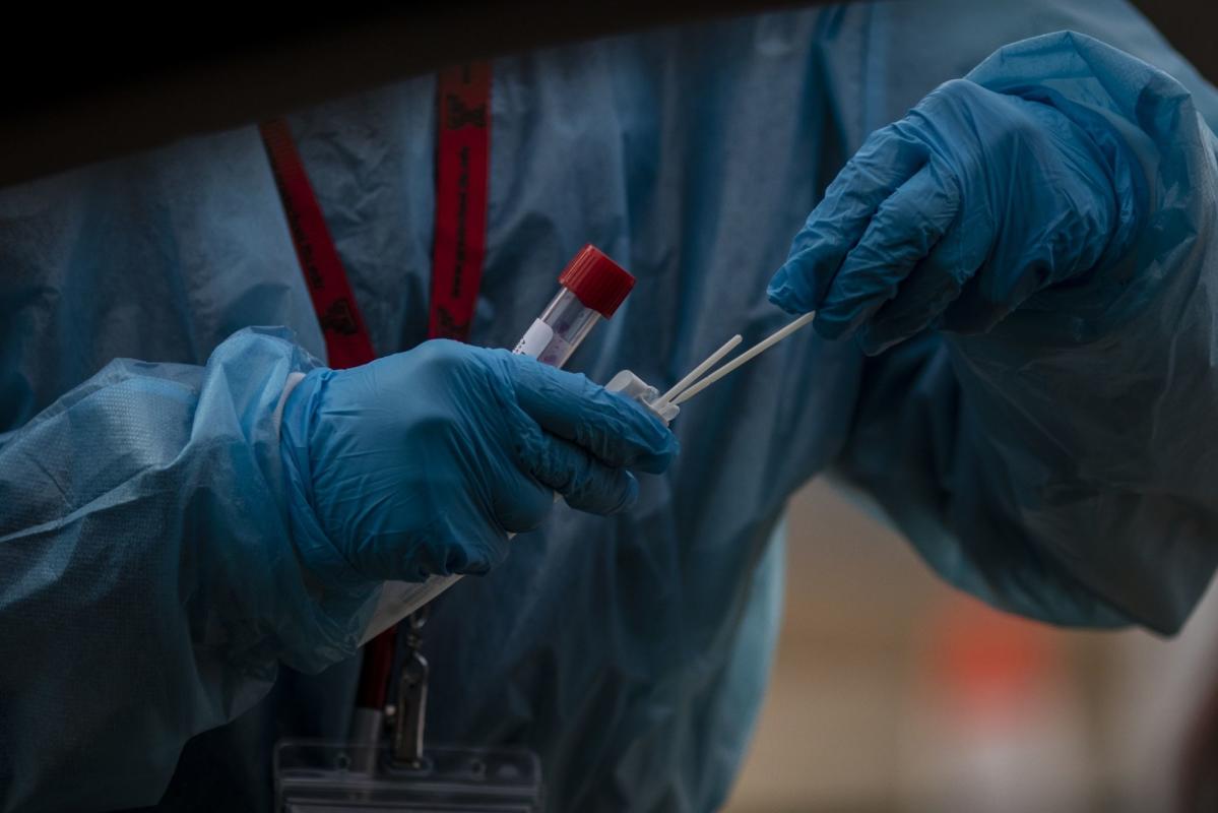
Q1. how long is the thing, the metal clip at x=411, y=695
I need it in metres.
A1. Estimated 0.073 metres.

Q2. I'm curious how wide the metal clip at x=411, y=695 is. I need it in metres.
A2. About 0.014 metres.

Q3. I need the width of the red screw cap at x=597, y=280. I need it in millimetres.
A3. 22 millimetres

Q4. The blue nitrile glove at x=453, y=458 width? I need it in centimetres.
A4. Roughly 9.9 centimetres.

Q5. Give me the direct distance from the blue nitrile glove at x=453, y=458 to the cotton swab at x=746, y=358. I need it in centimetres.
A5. My estimate is 13.2 centimetres.

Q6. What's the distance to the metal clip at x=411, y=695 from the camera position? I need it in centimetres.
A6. The camera is 98.1 centimetres from the metal clip at x=411, y=695.

